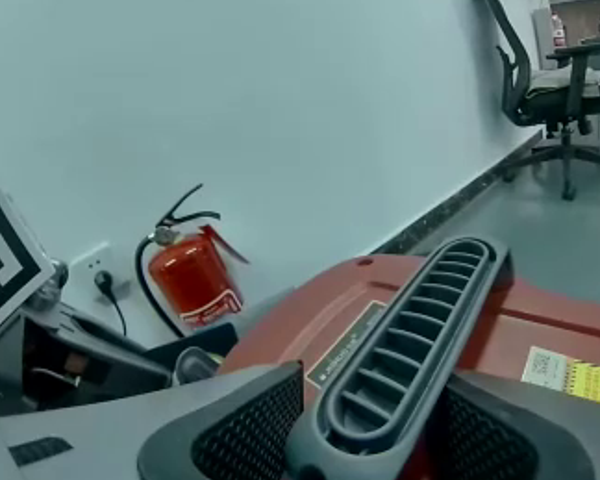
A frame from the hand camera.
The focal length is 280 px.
**Question:** The point at (458, 347) to the handle at (399, 345), how far in mm?
**Answer:** approx. 22 millimetres

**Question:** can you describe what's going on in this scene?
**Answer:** it's a tilted view of an indoor space with a pale wall and a smooth floor. a reddish machine or case with a dark ribbed grip fills the lower part, with a fire extinguisher and a plugged-in wall socket behind it on the left. an office chair sits further back by the wall.

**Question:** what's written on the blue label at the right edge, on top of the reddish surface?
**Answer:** the label there is yellow and white rather than blue, and its text is too small to read.

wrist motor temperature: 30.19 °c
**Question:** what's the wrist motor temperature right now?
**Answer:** the wrist motor is at 30.19 °c.

**Question:** Which one is closer to the lens, the handle at (399, 345) or the point at (184, 371), in this image?
**Answer:** the handle at (399, 345)

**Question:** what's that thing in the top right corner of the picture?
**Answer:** it's a dark office chair with armrests and a wheeled base.

